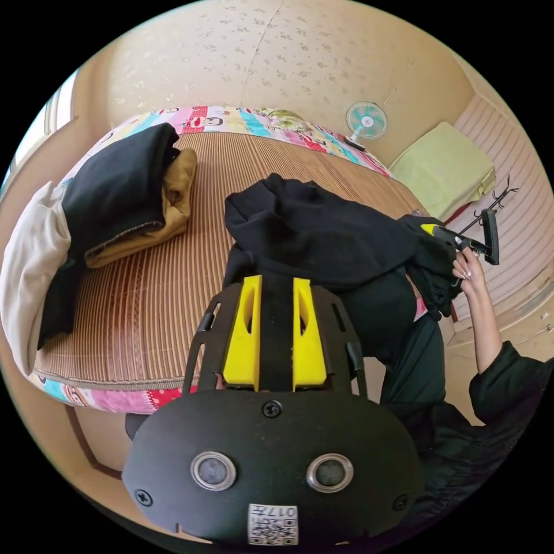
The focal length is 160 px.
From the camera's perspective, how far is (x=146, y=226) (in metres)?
0.195

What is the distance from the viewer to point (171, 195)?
0.752 ft

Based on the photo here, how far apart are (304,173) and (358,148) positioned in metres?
1.189

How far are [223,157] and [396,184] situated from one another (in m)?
1.221

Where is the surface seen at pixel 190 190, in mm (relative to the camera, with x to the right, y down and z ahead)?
(-207, -214, 311)

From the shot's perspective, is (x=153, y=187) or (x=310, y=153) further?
(x=310, y=153)

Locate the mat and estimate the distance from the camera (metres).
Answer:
[167,277], 0.222 metres

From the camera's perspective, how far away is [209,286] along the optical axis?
0.233 metres

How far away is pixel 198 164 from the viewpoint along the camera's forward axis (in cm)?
36.4

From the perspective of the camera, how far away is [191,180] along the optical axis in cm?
29.2

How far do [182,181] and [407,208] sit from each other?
3.709 ft

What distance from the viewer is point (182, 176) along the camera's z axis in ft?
0.785

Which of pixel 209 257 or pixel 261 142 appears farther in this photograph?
pixel 261 142

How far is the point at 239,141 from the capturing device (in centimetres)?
49.8

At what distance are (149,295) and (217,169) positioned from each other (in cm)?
37.5

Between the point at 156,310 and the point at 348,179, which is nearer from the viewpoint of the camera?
the point at 156,310

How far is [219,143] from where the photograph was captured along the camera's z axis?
0.451 m

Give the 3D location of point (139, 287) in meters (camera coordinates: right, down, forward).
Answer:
(-0.223, 0.008, 0.202)
